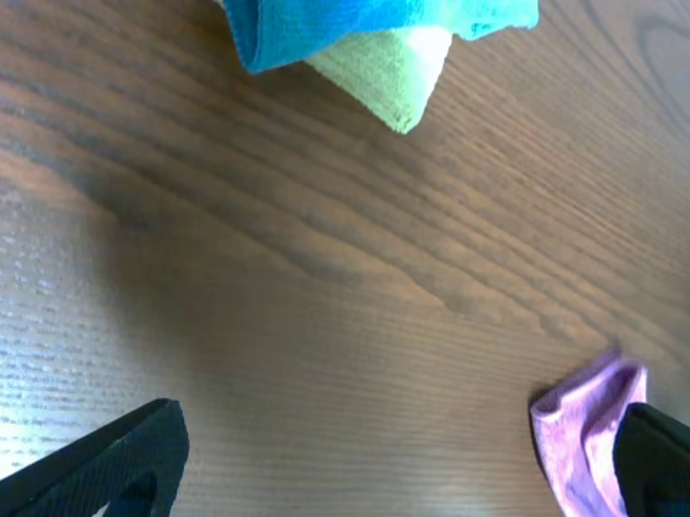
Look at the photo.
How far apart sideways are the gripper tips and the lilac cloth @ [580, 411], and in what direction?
right by 5.1 inches
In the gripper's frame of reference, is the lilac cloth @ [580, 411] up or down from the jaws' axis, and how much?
down by 6.5 inches
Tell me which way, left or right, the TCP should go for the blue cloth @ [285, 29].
left
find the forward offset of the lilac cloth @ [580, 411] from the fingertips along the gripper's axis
about 6.9 inches
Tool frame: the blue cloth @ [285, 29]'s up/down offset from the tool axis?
up by 2.9 inches
